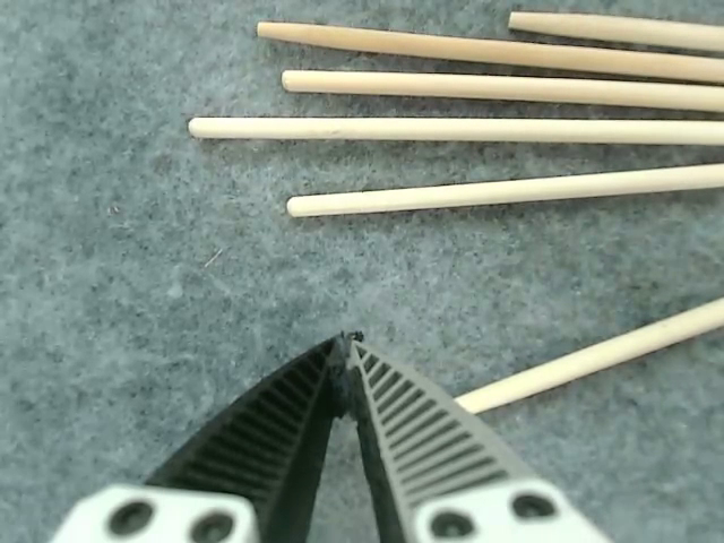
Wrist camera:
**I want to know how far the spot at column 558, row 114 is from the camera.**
0.136 m

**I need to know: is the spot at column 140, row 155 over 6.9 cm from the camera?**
yes

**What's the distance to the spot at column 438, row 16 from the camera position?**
0.142 m

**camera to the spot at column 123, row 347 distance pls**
0.147 m

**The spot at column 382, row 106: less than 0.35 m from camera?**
yes

